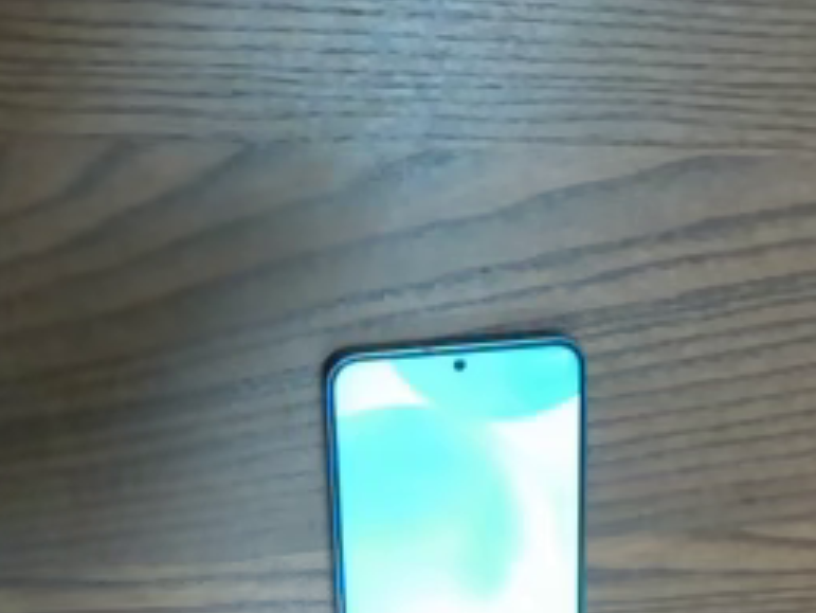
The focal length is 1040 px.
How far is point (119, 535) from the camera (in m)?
0.290
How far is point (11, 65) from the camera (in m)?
0.256
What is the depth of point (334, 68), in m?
0.274
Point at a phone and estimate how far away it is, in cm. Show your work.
Position in the image: (452, 414)
Opposite edges: (339, 592), (583, 578)
Apparent size = sqrt((583 - 339)**2 + (592 - 578)**2) = 244 px
Actual size ~ 7.4 cm
Distance from the camera = focal length * actual size / apparent size = 1040 * 7.4 / 244 = 31.5 cm
